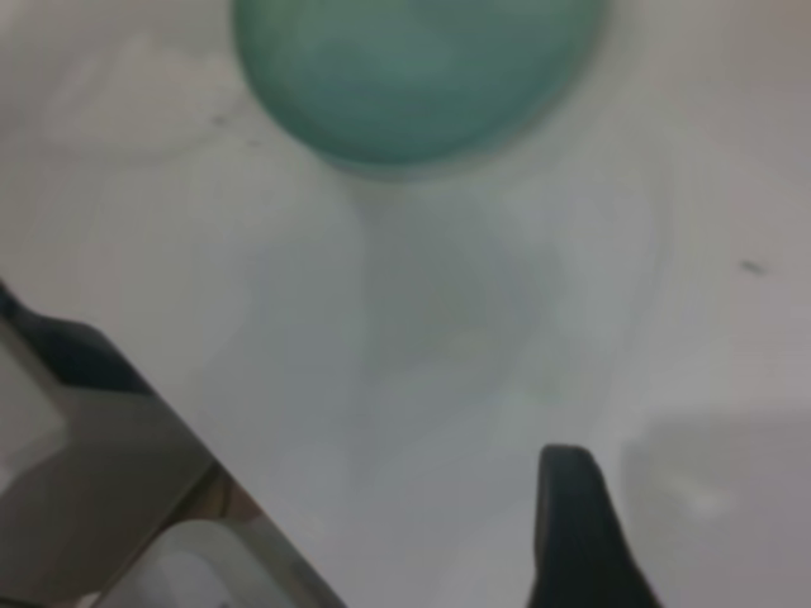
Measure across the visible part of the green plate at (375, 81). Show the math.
Real size ≈ 17.0 cm
Opposite edges: (250, 82), (564, 82)
Size in the image = 564 - 250 = 314 px
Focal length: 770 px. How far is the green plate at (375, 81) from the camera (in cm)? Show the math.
Depth = focal length · real size / size in the image = 770 · 17.0 / 314 = 41.7 cm
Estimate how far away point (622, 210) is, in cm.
36.5
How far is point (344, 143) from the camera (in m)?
0.407
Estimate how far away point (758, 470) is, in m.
0.325
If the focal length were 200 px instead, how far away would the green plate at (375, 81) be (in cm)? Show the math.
Depth = focal length · real size / size in the image = 200 · 17.0 / 314 = 10.8 cm
